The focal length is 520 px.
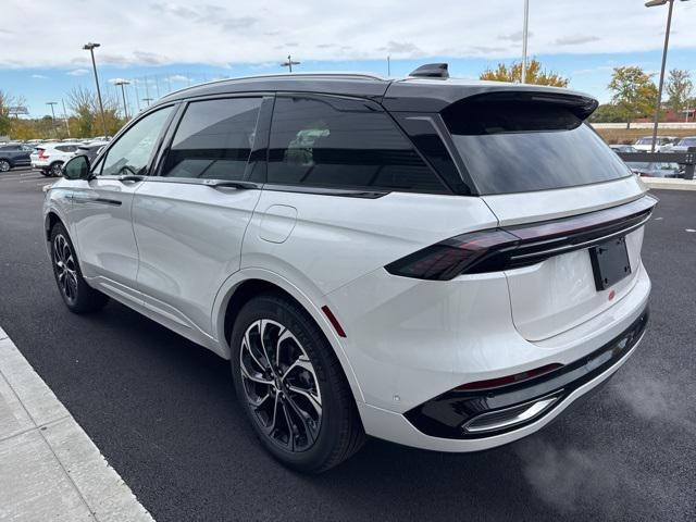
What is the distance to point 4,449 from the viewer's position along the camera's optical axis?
2660 millimetres

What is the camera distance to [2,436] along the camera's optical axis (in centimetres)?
278

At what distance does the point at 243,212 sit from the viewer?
2463 millimetres

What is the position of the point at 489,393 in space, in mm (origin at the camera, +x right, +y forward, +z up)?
(490, 1800, -457)

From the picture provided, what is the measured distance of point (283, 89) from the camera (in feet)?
8.32

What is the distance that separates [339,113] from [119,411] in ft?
7.02

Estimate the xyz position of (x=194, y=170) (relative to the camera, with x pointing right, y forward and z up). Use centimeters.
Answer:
(-87, 296, 52)

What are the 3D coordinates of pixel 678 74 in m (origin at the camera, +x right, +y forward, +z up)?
(36.24, 57.19, 20.48)

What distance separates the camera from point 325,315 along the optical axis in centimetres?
205

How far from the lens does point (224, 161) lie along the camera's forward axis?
277cm

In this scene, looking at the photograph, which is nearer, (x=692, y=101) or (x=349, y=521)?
(x=349, y=521)

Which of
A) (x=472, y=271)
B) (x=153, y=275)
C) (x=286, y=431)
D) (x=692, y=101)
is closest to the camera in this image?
(x=472, y=271)

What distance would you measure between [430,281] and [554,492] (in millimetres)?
1301

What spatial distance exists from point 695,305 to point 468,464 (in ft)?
10.6

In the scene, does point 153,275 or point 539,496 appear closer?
point 539,496

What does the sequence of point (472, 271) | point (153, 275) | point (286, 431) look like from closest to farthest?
point (472, 271) < point (286, 431) < point (153, 275)

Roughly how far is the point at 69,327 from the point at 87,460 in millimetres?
2100

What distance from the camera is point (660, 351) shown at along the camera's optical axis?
145 inches

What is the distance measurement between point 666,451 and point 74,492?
111 inches

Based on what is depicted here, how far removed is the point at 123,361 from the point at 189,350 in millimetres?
455

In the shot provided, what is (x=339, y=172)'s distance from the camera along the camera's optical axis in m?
2.18

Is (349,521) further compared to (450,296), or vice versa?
(349,521)

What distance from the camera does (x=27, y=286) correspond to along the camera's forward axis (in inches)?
223
